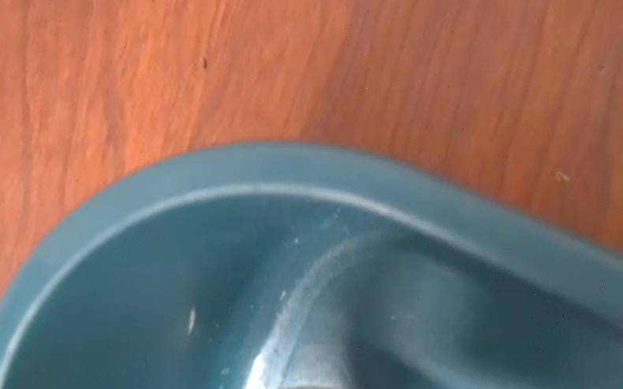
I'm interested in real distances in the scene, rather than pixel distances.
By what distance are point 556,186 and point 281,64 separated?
0.228ft

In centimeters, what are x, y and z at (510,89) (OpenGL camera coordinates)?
(4.4, 2.2, -11.1)

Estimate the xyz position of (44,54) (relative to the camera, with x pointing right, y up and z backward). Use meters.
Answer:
(-0.068, 0.034, -0.157)

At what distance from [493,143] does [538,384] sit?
0.051 metres

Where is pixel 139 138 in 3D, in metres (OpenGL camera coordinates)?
(-0.042, 0.013, -0.149)

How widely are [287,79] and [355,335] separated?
59 mm

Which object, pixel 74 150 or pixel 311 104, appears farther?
pixel 74 150

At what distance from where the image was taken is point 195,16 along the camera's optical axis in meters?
0.139

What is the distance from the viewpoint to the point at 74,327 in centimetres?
8.5

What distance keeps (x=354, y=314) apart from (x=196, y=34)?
0.075m

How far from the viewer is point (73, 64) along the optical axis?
0.154 meters

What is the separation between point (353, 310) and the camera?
0.410ft

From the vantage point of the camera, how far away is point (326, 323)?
0.127 m

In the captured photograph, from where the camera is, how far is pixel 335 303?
0.127 m

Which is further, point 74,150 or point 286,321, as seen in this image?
point 74,150

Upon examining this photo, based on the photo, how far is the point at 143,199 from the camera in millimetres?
70

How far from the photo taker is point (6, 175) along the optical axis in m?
0.166

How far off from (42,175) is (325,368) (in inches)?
3.67

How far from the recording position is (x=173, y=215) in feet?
0.236

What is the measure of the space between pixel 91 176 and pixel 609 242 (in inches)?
5.18
